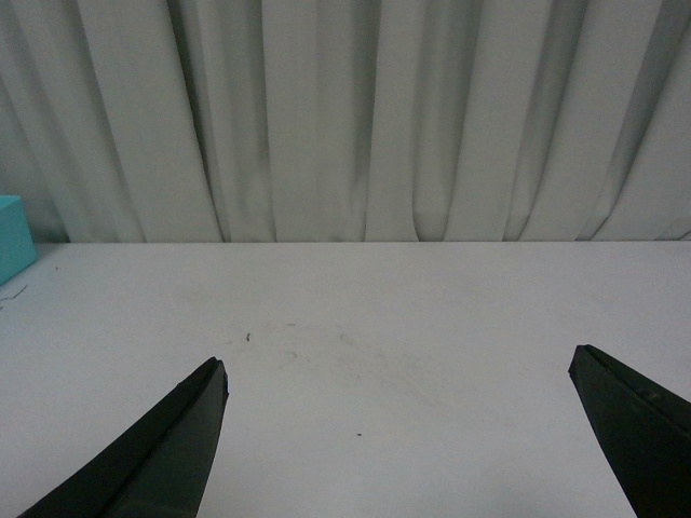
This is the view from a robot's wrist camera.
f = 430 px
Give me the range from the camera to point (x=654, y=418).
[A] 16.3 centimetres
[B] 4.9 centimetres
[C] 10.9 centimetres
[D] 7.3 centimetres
D

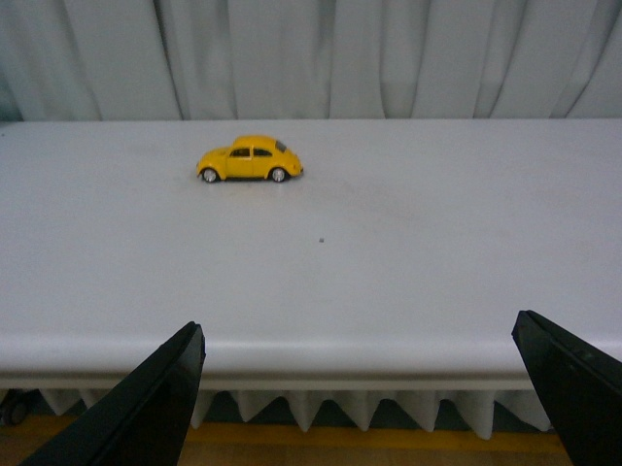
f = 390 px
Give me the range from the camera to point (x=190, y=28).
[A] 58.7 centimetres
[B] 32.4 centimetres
A

